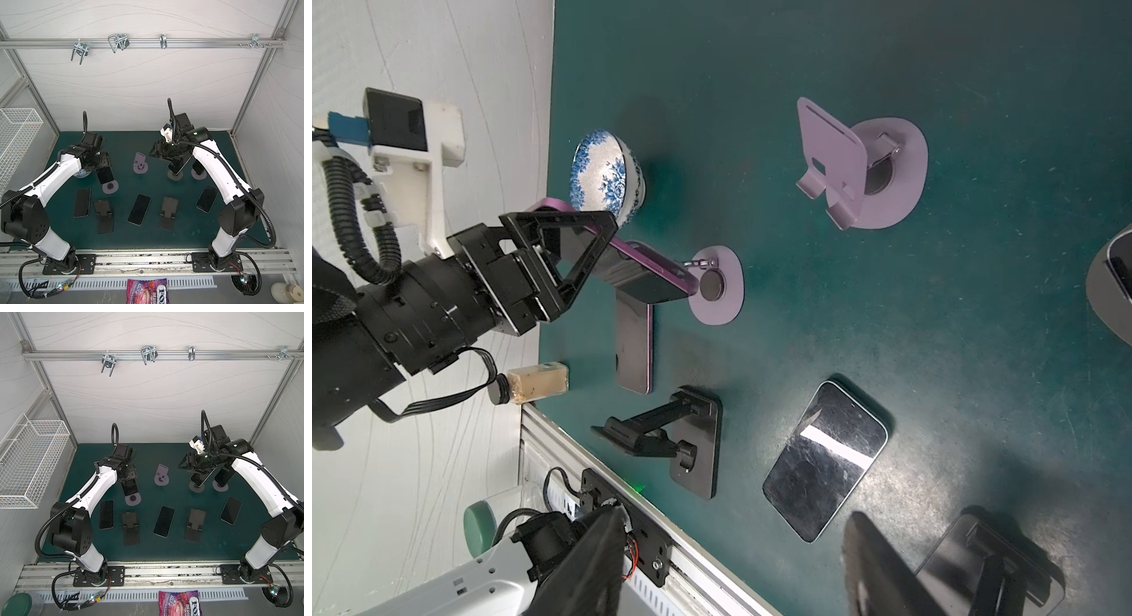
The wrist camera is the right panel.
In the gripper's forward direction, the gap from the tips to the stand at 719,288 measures 13.3 in.
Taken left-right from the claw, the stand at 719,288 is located 0.4 in left.
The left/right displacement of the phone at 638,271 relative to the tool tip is 3.0 in left.
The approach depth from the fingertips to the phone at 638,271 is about 9.7 in.
